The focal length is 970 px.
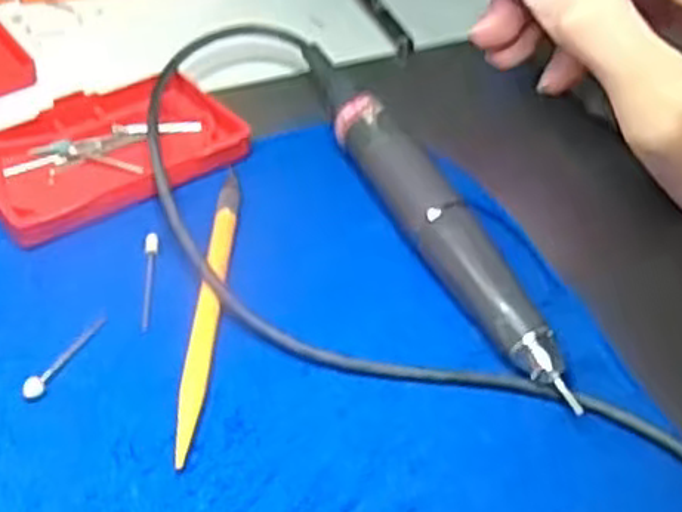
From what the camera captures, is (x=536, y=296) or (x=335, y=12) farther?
(x=335, y=12)

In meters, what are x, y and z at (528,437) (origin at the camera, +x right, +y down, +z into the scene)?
(0.064, 0.062, 0.335)

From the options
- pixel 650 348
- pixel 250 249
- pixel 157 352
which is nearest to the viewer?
pixel 157 352

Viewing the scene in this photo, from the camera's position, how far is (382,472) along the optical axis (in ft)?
1.06

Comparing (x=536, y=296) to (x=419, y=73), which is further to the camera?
(x=419, y=73)

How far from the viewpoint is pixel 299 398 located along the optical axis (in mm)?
338

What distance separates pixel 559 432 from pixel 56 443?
0.17m

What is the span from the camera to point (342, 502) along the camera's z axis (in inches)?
12.31

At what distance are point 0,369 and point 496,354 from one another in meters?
0.17

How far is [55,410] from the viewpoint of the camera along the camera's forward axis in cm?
32.2

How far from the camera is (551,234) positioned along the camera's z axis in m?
0.48

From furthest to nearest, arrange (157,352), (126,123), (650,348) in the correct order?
(650,348) > (126,123) > (157,352)

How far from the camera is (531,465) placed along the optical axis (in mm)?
329

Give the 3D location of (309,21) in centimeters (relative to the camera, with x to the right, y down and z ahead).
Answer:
(-1.6, -12.3, 51.1)

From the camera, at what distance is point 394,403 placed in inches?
13.37

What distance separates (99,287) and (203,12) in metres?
0.20

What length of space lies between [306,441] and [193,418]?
3.9 centimetres

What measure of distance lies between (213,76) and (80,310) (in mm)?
149

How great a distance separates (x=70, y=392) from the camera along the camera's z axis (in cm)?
32.7

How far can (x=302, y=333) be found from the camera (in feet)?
1.17

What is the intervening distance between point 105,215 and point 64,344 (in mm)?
62

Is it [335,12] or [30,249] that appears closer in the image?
[30,249]

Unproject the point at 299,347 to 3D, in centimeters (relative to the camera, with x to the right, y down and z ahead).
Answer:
(-1.5, 3.2, 34.5)
